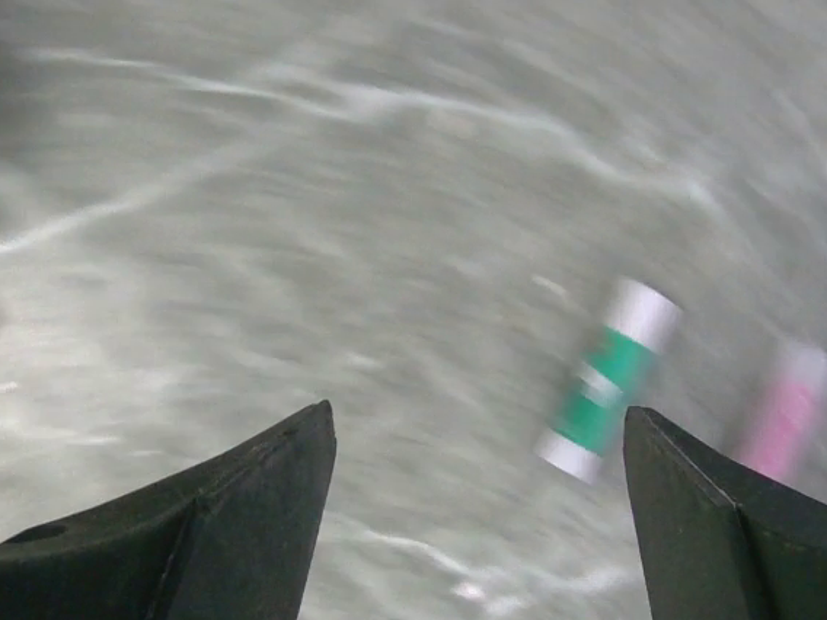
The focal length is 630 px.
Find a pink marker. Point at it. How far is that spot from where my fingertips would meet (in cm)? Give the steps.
Where the fingertips would meet: pixel (479, 423), depth ~ 14.9 cm
Pink marker: pixel (802, 383), depth ~ 28.2 cm
Forward = object depth - fingertip depth = 28.2 - 14.9 = 13.3 cm
Right of the fingertips ~ 14.0 cm
Down from the fingertips ~ -0.1 cm
Distance = sqrt(forward**2 + right**2 + down**2) = sqrt(13.3**2 + 14.0**2 + (-0.1)**2) = 19.3 cm
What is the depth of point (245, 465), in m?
0.10
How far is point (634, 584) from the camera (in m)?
0.28
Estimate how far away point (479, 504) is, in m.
0.27
